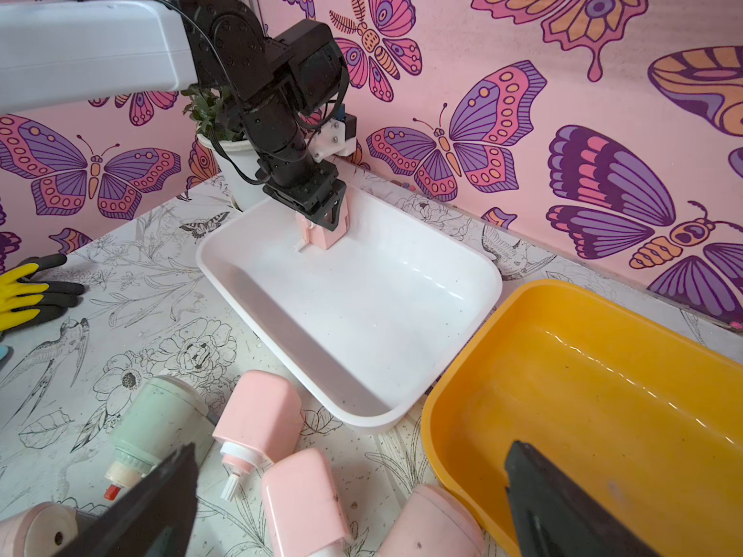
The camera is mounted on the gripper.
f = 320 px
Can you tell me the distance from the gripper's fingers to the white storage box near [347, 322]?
about 13.3 in

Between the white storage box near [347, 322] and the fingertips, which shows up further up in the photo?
the white storage box near [347, 322]

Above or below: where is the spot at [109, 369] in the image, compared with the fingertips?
above

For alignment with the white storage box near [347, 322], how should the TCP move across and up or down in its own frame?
left 0.4 in, down 5.9 in

